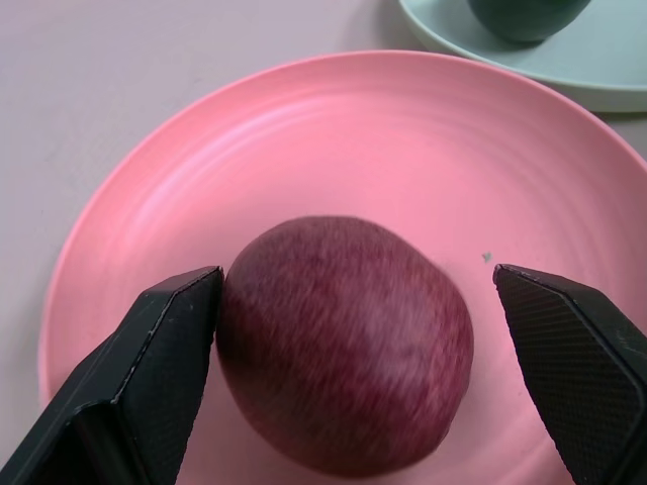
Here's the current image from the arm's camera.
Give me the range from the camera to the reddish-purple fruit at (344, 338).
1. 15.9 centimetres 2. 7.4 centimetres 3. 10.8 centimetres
2.
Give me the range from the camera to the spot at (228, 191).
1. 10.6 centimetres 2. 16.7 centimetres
2.
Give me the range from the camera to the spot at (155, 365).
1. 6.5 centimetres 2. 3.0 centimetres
1.
